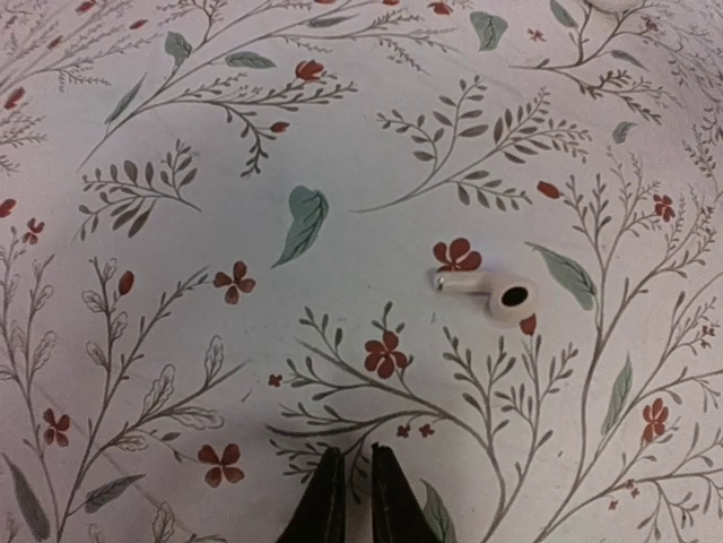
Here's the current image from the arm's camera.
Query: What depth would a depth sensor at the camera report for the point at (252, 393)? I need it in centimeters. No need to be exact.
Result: 10 centimeters
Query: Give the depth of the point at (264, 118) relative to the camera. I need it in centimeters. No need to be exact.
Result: 13 centimeters
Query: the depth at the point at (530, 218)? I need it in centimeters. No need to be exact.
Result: 12 centimeters
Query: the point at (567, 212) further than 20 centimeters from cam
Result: No
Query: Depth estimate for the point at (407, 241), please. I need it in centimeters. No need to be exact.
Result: 12 centimeters
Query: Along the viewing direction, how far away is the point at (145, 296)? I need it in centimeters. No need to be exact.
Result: 11 centimeters
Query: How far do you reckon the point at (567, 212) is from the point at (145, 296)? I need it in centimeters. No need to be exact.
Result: 15 centimeters
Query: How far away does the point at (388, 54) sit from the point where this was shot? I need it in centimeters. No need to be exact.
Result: 14 centimeters
